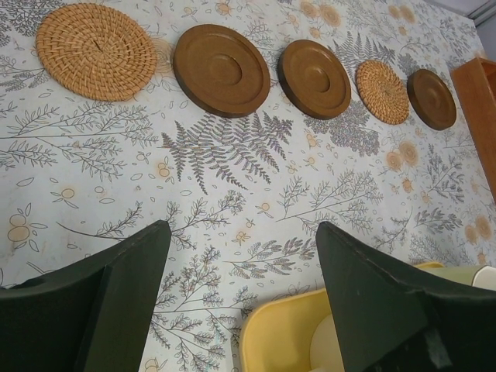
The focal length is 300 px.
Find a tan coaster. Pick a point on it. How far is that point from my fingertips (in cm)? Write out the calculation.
Where the fingertips would meet: at (242, 228), depth ≈ 14.9 cm
Tan coaster: at (381, 88), depth ≈ 44.6 cm
Forward = object depth - fingertip depth = 44.6 - 14.9 = 29.7 cm
Right of the fingertips ≈ 20.0 cm
Down from the fingertips ≈ -17.0 cm
Distance = √(forward² + right² + down²) = √(29.7² + 20.0² + (-17.0)²) = 39.6 cm
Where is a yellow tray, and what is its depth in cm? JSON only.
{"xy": [277, 331], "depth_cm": 27.5}
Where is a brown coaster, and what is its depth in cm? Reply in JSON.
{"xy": [94, 49], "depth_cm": 26.9}
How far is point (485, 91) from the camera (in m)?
0.517
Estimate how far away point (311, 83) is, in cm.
38.2
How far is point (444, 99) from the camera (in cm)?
51.2
